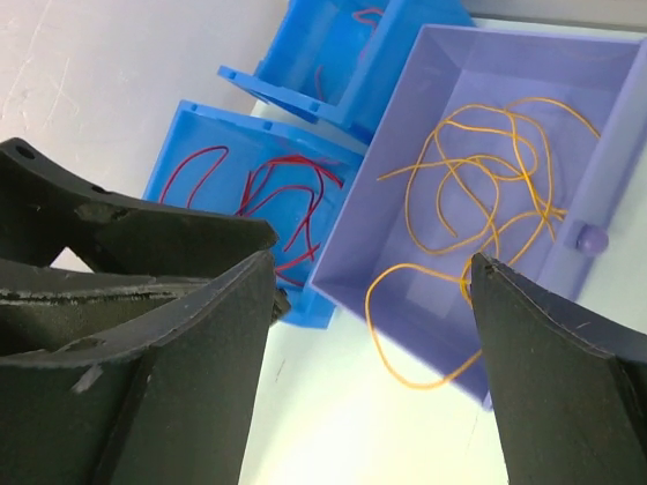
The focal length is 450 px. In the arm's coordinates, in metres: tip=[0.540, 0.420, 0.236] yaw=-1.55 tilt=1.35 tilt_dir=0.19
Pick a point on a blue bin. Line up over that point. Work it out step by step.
Blue bin: pixel (335, 60)
Where the gripper would land: (560, 333)
Gap right in the image ≈ -0.193 m
Gap up in the image ≈ 0.320 m
Image right, in the arm's axes = (cos(yaw), sin(yaw)) = (cos(-1.55), sin(-1.55)) = (0.021, -1.000)
Image up, in the arm's axes = (-sin(yaw), cos(yaw)) = (1.000, 0.021)
Move = gap right × image right + gap up × image up = -0.193 × (0.021, -1.000) + 0.320 × (1.000, 0.021) = (0.316, 0.200) m
Goal = tip + move = (0.540, 0.420) + (0.316, 0.200) = (0.856, 0.620) m
Distance to move = √(0.316² + 0.200²) = 0.374 m
Lined up to begin with (within 0.02 m)? 0.374 ≥ 0.02, so no
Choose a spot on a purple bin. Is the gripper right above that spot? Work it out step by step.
Purple bin: pixel (604, 77)
Where the gripper would land: (560, 333)
Gap right in the image ≈ 0.065 m
Gap up in the image ≈ 0.159 m
Image right, in the arm's axes = (cos(yaw), sin(yaw)) = (cos(-1.55), sin(-1.55)) = (0.021, -1.000)
Image up, in the arm's axes = (-sin(yaw), cos(yaw)) = (1.000, 0.021)
Move = gap right × image right + gap up × image up = 0.065 × (0.021, -1.000) + 0.159 × (1.000, 0.021) = (0.160, -0.062) m
Goal = tip + move = (0.540, 0.420) + (0.160, -0.062) = (0.700, 0.358) m
Distance to move = √(0.160² + (-0.062)²) = 0.172 m
Lined up (within 0.02 m)? 0.172 ≥ 0.02, so no
